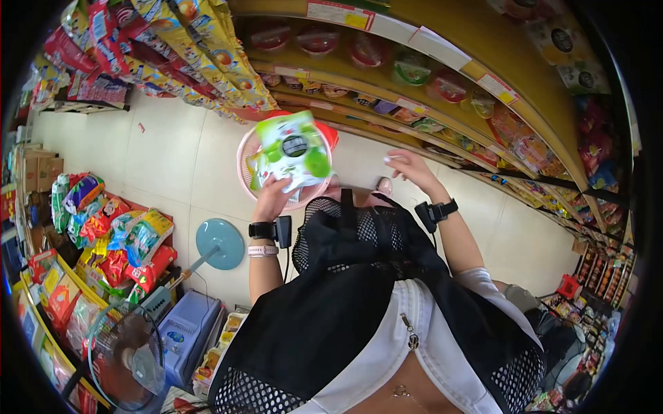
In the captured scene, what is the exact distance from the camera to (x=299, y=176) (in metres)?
0.447

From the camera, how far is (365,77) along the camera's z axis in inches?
19.22

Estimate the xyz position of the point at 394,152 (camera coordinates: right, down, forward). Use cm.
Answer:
(16.6, -12.3, 47.3)

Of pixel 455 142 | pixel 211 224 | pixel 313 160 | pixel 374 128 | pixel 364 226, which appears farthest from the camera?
pixel 211 224

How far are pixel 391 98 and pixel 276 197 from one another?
400mm

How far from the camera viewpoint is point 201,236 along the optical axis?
1.383m

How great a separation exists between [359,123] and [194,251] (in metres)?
1.412

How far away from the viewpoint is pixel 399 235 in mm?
397

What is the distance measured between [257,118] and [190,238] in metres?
1.028

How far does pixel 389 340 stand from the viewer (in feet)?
0.484

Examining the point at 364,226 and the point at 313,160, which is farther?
the point at 313,160

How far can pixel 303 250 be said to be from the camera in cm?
44.8

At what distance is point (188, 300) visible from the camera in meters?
1.176

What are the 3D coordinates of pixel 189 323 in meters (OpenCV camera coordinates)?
(-0.865, 0.764, 1.000)

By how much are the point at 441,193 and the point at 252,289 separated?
16.88 inches

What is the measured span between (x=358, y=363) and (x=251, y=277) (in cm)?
31.8

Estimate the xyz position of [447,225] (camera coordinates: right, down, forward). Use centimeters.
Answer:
(24.0, 4.0, 36.1)

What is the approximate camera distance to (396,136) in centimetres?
105.4

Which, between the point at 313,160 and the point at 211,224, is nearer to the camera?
the point at 313,160

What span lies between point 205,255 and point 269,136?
970 millimetres

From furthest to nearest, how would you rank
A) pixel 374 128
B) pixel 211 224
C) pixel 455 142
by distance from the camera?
pixel 211 224 > pixel 374 128 > pixel 455 142

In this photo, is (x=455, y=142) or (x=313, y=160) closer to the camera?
(x=313, y=160)

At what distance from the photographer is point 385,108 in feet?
2.217
